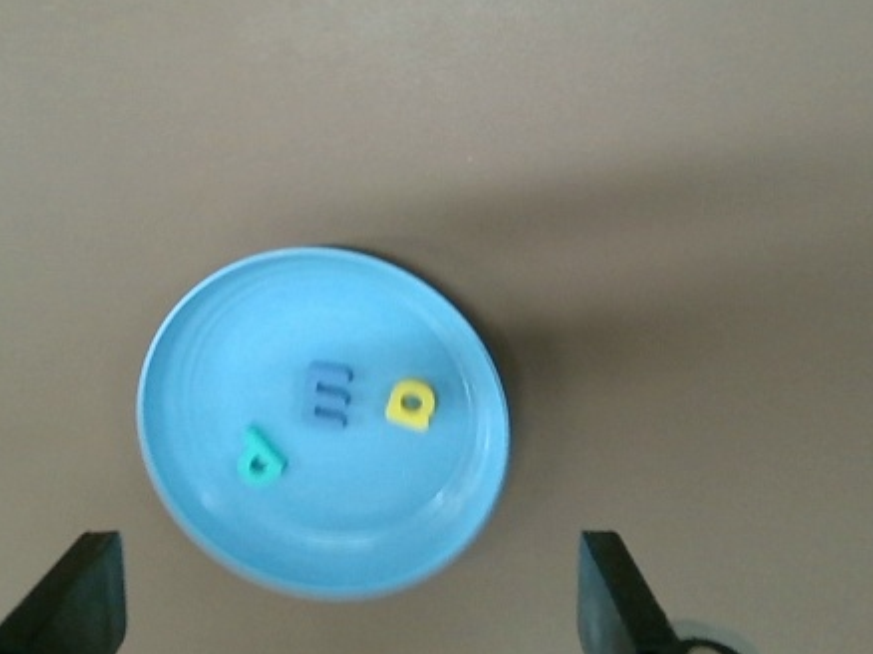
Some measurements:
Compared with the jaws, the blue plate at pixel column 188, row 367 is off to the left.
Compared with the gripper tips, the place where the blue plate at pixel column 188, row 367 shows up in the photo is higher.
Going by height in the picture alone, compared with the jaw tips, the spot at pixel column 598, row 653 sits lower.
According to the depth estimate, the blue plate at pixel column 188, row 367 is 41.5 cm from the camera.
